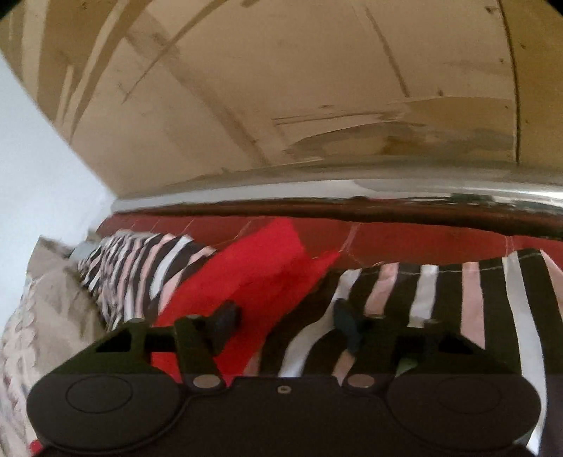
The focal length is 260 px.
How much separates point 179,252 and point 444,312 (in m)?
0.246

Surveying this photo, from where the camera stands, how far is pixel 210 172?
499 mm

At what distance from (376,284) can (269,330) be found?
2.95 inches

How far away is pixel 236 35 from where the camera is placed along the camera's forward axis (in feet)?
0.739

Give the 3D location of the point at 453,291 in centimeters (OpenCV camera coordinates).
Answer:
(10.3, 2.9, 13.5)

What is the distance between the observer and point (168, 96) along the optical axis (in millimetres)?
356

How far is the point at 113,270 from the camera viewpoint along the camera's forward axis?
326mm

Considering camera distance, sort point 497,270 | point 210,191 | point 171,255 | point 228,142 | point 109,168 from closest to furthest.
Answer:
1. point 497,270
2. point 171,255
3. point 228,142
4. point 210,191
5. point 109,168

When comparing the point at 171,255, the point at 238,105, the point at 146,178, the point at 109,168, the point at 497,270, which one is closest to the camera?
the point at 497,270

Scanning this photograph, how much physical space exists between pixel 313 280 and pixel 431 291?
3.16 inches

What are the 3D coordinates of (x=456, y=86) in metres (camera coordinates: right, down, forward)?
(0.159, -0.144, 0.172)

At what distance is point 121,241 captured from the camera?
0.369 meters

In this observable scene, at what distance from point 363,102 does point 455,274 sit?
7.74 inches

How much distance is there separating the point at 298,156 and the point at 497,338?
32.6 centimetres

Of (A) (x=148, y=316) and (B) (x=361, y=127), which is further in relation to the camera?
(B) (x=361, y=127)

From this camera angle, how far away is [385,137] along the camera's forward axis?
26.6cm

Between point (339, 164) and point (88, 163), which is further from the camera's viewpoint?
point (88, 163)

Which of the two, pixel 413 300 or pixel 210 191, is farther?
pixel 210 191

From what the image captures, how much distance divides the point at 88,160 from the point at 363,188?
3.590 ft

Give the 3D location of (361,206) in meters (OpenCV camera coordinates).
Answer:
(0.087, -0.041, 0.285)

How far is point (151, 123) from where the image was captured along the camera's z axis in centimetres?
44.1

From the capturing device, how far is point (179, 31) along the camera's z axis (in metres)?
0.237

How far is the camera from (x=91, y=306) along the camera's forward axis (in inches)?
13.22
